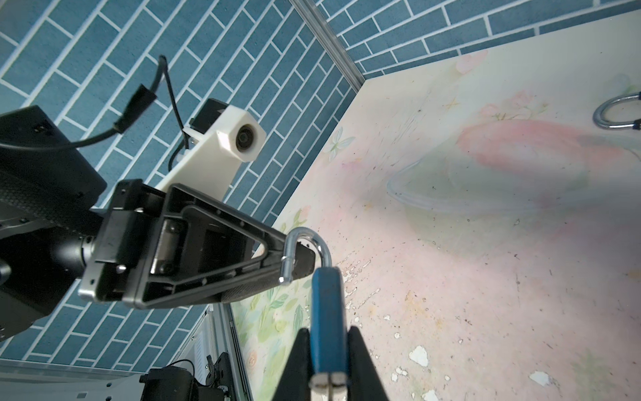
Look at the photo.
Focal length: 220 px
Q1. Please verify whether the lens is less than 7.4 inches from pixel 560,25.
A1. no

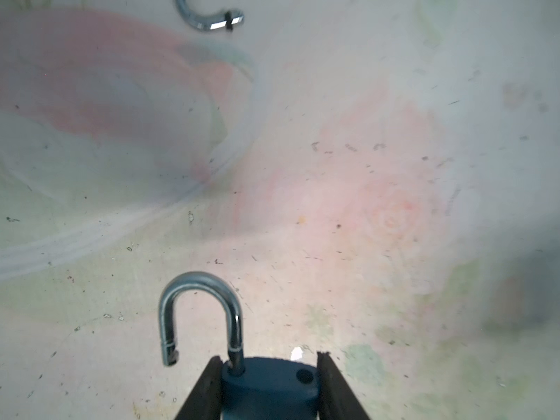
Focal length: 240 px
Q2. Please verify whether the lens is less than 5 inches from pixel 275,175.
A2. no

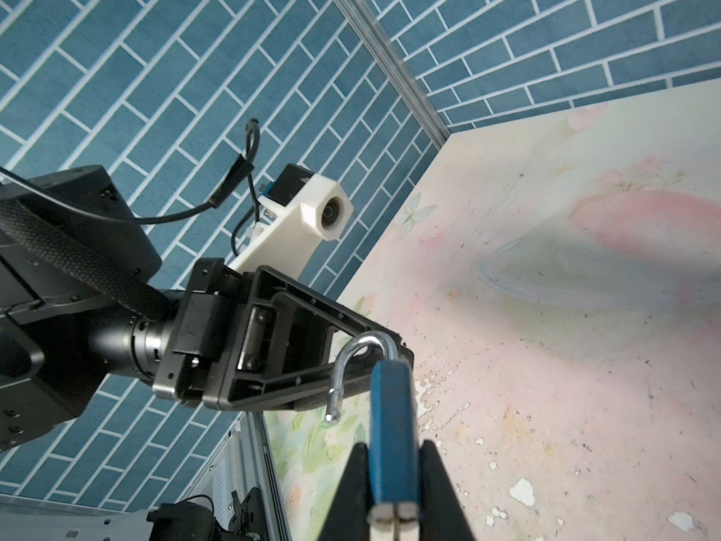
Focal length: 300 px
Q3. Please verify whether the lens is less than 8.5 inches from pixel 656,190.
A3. no

